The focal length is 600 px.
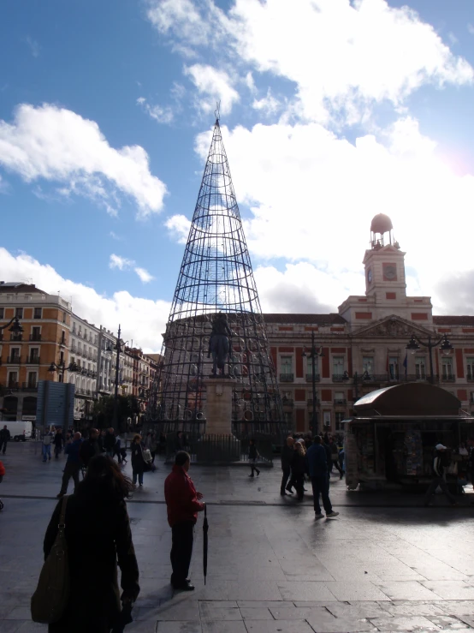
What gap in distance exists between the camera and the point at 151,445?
2847 cm

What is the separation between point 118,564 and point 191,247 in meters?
24.5

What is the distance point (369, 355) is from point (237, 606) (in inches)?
2220

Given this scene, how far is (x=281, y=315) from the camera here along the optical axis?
214ft

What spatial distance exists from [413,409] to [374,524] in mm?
5597

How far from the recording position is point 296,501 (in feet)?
42.5

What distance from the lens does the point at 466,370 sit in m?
60.2

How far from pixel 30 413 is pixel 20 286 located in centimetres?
1568

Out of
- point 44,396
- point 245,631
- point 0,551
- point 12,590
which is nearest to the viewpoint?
point 245,631

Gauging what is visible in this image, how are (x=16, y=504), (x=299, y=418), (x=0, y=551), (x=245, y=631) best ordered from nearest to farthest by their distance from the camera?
(x=245, y=631)
(x=0, y=551)
(x=16, y=504)
(x=299, y=418)

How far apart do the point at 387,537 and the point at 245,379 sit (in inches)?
1986

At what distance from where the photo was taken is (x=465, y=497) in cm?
1411

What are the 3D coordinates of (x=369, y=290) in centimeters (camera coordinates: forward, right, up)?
(6412, 1419, 276)

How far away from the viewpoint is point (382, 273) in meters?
62.4

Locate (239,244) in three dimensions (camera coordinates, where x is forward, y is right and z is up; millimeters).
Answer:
(27594, 138, 3320)

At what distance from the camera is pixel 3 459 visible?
2397 centimetres

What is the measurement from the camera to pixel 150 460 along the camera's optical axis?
13.7m

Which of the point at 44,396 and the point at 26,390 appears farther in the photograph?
the point at 26,390

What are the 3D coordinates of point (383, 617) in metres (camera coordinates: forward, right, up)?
(5.16, 1.27, -2.59)

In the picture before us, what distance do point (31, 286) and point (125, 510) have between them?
68.0 m

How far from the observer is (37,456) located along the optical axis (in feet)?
88.4

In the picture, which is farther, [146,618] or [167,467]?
[167,467]

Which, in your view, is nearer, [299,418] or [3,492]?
[3,492]
